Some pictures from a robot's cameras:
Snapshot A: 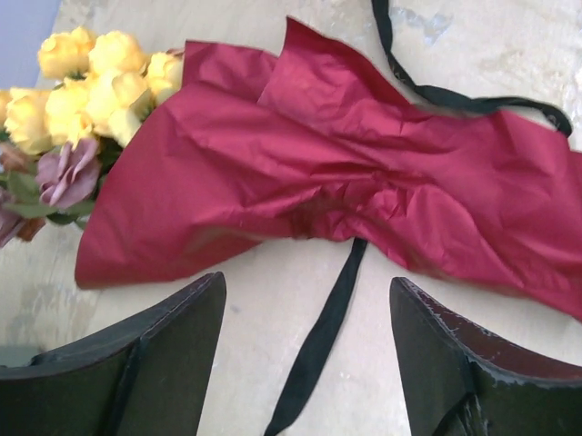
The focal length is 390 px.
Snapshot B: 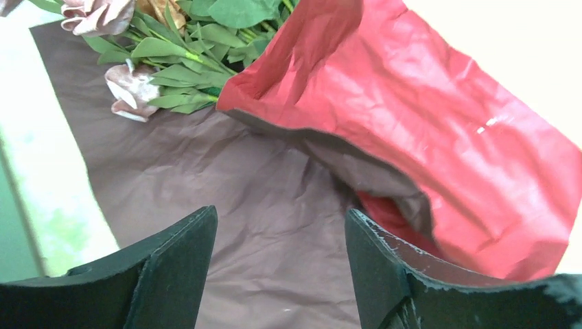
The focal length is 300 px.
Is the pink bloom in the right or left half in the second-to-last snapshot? Left
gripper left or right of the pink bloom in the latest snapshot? Right
